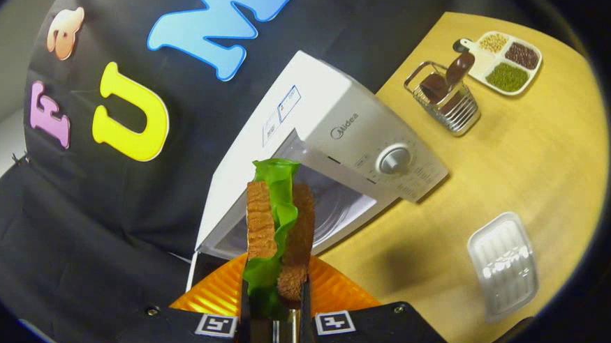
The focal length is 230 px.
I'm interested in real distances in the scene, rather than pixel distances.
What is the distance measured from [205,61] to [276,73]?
182 mm

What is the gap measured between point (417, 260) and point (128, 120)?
79.8cm

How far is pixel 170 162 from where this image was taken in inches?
24.10

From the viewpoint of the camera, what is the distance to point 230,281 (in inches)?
3.81

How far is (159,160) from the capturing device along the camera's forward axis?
1.973ft

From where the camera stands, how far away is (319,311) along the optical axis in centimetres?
7.6

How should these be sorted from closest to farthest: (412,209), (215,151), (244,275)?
(244,275) → (412,209) → (215,151)

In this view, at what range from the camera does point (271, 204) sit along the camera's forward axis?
116 millimetres

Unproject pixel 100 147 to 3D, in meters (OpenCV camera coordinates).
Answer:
(-0.698, -0.086, 0.524)

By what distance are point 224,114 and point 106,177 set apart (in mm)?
562

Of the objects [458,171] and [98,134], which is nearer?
[458,171]

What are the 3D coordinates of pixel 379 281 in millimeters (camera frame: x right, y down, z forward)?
(132, 211, 324)

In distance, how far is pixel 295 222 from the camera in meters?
0.12

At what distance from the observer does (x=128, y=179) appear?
24.42 inches

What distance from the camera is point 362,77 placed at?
511 millimetres

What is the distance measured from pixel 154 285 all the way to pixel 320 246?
885 mm

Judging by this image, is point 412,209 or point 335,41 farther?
point 335,41
